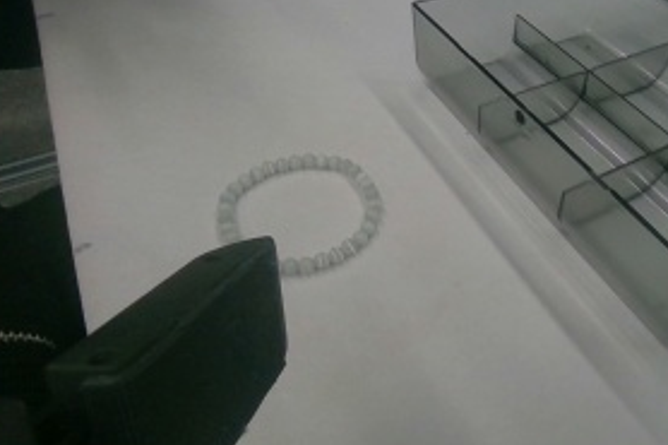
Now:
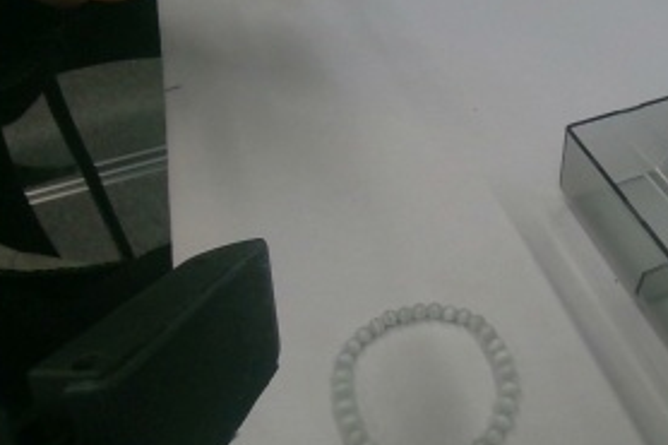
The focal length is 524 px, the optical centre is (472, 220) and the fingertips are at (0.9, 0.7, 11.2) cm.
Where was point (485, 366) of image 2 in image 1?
[354, 196]
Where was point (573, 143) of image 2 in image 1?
[420, 16]
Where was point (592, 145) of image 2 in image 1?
[438, 19]
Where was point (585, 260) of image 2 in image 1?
[442, 122]
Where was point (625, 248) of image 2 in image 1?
[467, 94]
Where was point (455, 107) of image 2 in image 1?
[327, 20]
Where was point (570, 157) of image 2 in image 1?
[420, 29]
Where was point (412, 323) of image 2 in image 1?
[289, 172]
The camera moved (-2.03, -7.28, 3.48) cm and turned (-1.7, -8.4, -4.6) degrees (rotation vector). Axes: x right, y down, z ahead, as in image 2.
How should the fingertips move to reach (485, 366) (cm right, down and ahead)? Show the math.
Match in image 1: (354, 196)
Lens distortion: small
With the camera's turn undone = (354, 196) rotated by (1.7, 8.4, 4.6) degrees = (435, 175)
Shift in y = 175 − 366 = -191 px
Pixels from centre = 175 − 220 = -45 px
Depth = (focal length × move down − pixels from centre × move ahead) ÷ shift = (524 × (-7.28) − (-45) × 3.48) ÷ (-191) = (-3814.72 − (-156.6)) ÷ (-191) = -3658.12 ÷ (-191) = 19.2 cm
Right of the camera = (x − centre x) × depth ÷ focal length = (485 − 472) × 19.2 ÷ 524 = 0.5 cm
Down from the camera = (y − centre y) × depth ÷ focal length = (366 − 220) × 19.2 ÷ 524 = 5.3 cm
Offset = (right, down, depth) − fingertips = (0.5, 5.3, 19.2) − (0.9, 0.7, 11.2) = (-0.4, 4.6, 8.0) cm
Between the fingers? no
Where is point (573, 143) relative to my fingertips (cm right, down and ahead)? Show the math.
Match in image 1: (420, 16)
Lens distortion: small
With the camera's turn undone = (420, 16) rotated by (1.7, 8.4, 4.6) degrees = (514, -2)
Shift in y = -2 − 143 = -145 px
Pixels from centre = -2 − 220 = -222 px
Depth = (focal length × move down − pixels from centre × move ahead) ÷ shift = (524 × (-7.28) − (-222) × 3.48) ÷ (-145) = (-3814.72 − (-772.56)) ÷ (-145) = -3042.16 ÷ (-145) = 21.0 cm
Right of the camera = (x − centre x) × depth ÷ focal length = (573 − 472) × 21.0 ÷ 524 = 4.0 cm
Down from the camera = (y − centre y) × depth ÷ focal length = (143 − 220) × 21.0 ÷ 524 = -3.1 cm
Offset = (right, down, depth) − fingertips = (4.0, -3.1, 21.0) − (0.9, 0.7, 11.2) = (3.1, -3.8, 9.8) cm
Between the fingers? no
